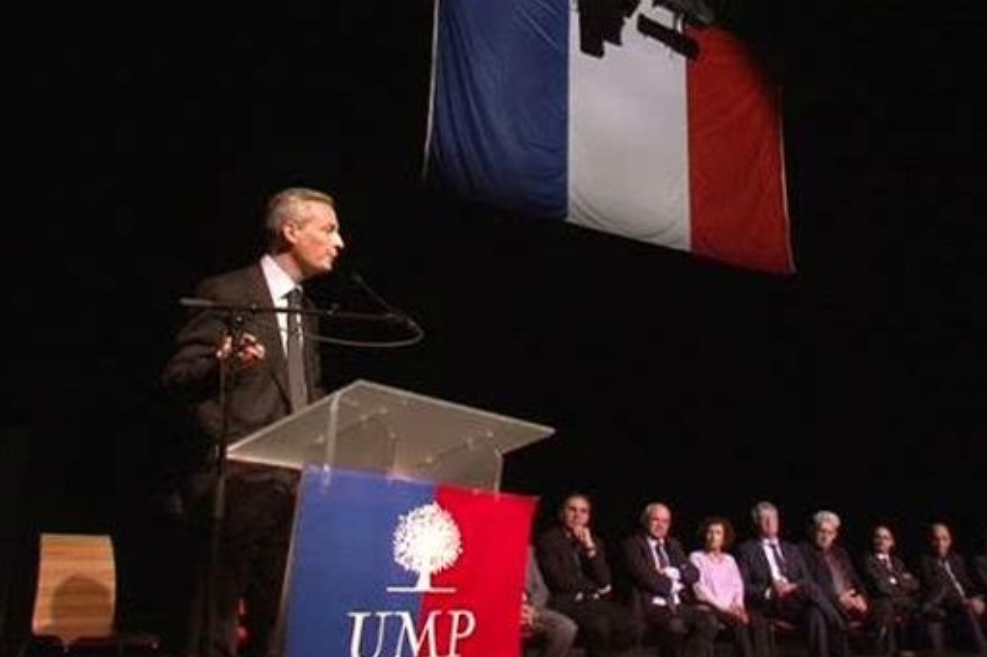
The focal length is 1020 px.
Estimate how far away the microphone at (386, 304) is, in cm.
210.9
